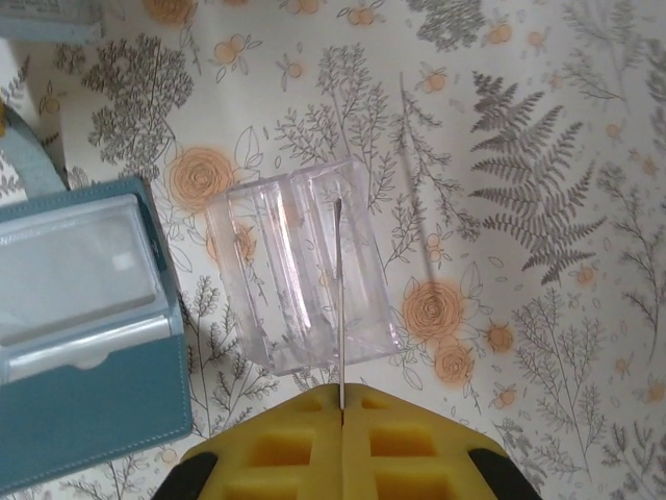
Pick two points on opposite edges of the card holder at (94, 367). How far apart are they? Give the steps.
Physical span ~ 14.5 cm
Opposite edges: (72, 192), (96, 463)
Span in the image = sqrt((96 - 72)**2 + (463 - 192)**2) = 272 px
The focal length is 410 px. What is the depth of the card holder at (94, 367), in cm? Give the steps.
Distance = focal length * physical span / span in the image = 410 * 14.5 / 272 = 21.9 cm
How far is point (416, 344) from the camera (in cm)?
27.9
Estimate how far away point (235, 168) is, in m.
0.249
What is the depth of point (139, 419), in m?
0.209
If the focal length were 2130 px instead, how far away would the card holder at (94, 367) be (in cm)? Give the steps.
Distance = focal length * physical span / span in the image = 2130 * 14.5 / 272 = 113.5 cm
